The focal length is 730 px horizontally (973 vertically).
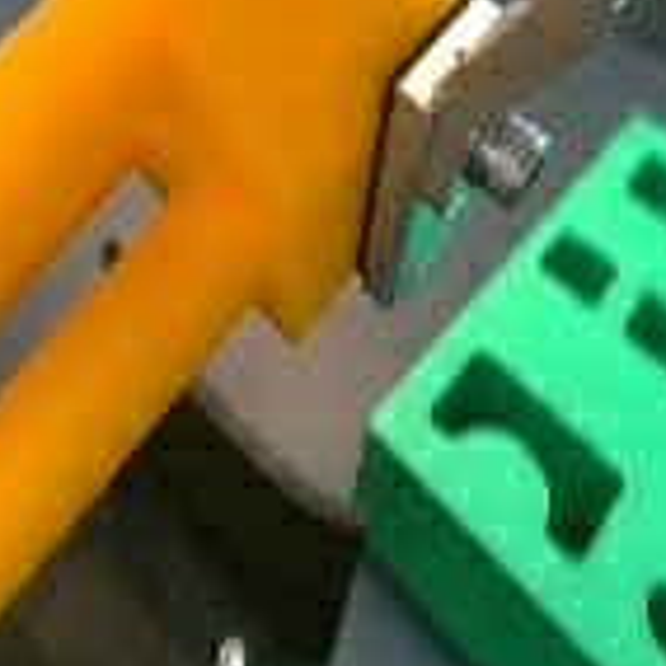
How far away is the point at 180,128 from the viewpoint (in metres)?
0.106

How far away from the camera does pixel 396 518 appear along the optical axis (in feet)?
0.919

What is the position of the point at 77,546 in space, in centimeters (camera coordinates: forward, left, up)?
(27.0, 9.6, -6.1)

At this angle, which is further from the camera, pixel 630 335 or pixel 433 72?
pixel 630 335

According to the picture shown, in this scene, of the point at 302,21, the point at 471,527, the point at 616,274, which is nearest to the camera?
the point at 302,21

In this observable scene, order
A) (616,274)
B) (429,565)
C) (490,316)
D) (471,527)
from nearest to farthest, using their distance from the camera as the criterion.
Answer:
(471,527) → (429,565) → (490,316) → (616,274)

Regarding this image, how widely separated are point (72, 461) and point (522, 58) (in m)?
0.073

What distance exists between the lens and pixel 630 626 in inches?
9.73

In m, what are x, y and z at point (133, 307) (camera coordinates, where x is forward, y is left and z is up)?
(0.106, 0.030, 0.003)

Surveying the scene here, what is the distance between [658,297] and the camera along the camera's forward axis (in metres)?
0.330

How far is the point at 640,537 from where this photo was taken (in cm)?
26.5

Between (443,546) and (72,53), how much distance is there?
0.207m

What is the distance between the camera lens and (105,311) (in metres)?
0.105

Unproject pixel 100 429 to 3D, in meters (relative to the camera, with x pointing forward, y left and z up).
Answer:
(0.103, 0.033, -0.010)

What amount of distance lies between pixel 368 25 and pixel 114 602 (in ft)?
0.670

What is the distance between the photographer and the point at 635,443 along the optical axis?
11.27 inches

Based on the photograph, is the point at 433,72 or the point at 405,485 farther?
the point at 405,485

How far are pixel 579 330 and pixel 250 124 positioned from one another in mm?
237

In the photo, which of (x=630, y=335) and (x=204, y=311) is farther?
(x=630, y=335)

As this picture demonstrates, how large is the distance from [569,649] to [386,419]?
7.8cm

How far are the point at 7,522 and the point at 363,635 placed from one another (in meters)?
0.205

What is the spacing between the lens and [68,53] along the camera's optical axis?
92 millimetres

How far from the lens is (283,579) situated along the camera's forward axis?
0.847 feet
